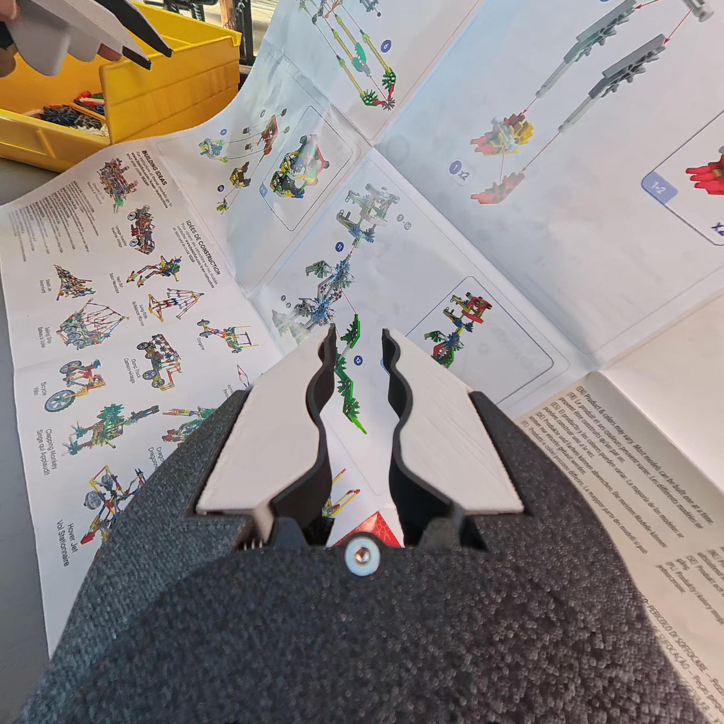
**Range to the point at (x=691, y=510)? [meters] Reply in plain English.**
The point at (x=691, y=510) has a depth from the camera of 0.135 meters.

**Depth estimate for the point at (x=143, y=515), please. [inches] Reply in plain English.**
In camera coordinates, the point at (x=143, y=515) has a depth of 2.4 inches.

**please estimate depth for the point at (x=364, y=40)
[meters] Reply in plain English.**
The distance from the camera to the point at (x=364, y=40) is 0.197 meters.

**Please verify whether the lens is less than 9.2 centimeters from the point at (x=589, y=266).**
no

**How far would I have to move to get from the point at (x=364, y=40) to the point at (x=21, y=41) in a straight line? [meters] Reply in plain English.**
The point at (x=21, y=41) lies at a distance from the point at (x=364, y=40) of about 0.225 meters.

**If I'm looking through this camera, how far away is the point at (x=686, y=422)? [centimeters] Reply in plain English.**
Measured from the camera, the point at (x=686, y=422) is 13.2 centimeters away.

